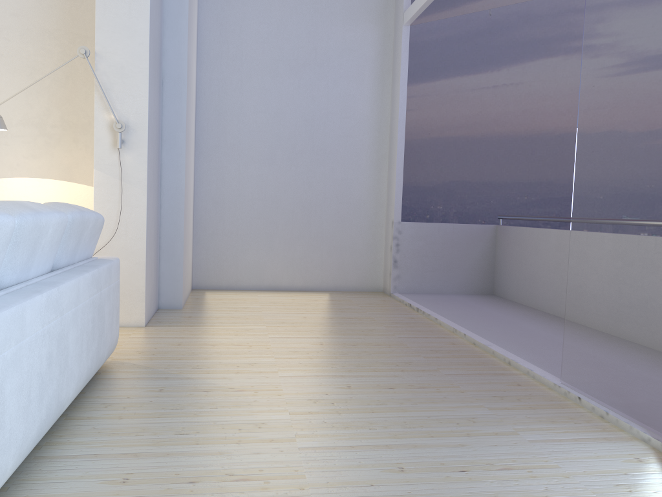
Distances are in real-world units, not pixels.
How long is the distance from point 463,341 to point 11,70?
3948 millimetres

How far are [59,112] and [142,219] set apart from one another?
1301 millimetres

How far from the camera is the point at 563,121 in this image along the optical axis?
807 centimetres

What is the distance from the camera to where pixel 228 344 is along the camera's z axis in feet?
11.8

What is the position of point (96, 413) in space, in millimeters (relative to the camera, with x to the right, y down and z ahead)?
(-963, 677, 2350)

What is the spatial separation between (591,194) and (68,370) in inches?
93.7

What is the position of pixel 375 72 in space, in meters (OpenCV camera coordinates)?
(0.47, -1.86, 6.08)

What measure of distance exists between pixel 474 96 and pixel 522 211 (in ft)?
6.45

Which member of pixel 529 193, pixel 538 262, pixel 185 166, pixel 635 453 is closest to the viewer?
pixel 635 453

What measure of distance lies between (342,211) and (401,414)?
3.82 m

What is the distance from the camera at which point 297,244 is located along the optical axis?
608 centimetres

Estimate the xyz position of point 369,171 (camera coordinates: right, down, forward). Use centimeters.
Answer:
(41, -82, 615)

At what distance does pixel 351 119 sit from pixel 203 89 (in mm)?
1545

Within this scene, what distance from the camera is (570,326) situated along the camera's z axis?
2838 mm

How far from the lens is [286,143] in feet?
19.6

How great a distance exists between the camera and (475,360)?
3440 mm

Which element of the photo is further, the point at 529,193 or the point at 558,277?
the point at 529,193

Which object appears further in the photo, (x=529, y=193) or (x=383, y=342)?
(x=529, y=193)

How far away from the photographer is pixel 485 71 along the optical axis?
8790 mm

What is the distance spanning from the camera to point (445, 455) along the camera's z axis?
6.81ft

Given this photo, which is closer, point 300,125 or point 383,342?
point 383,342

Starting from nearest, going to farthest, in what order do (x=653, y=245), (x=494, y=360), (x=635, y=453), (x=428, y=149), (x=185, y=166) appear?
(x=635, y=453) → (x=653, y=245) → (x=494, y=360) → (x=185, y=166) → (x=428, y=149)

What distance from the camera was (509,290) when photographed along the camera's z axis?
578 centimetres
